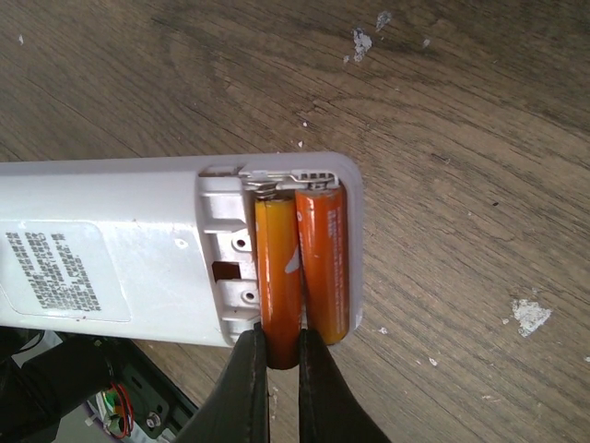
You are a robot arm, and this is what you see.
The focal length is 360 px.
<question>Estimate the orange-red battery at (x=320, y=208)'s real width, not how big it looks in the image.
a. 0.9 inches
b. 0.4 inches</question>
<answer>b. 0.4 inches</answer>
